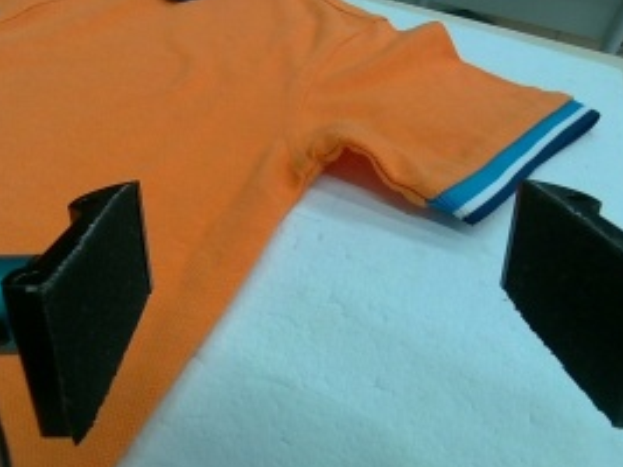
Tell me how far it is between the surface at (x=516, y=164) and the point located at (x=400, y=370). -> 4.8 inches
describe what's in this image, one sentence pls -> An orange short-sleeved shirt with striped sleeve trim lies on a pale surface, with two black gripper fingers in the foreground.
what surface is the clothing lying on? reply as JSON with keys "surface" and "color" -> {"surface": "flat, lightly textured surface", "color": "white"}
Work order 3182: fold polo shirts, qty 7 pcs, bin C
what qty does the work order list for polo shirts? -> 7 pcs
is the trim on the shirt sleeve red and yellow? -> No, it's blue, white and navy.
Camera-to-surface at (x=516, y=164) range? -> 8.9 inches
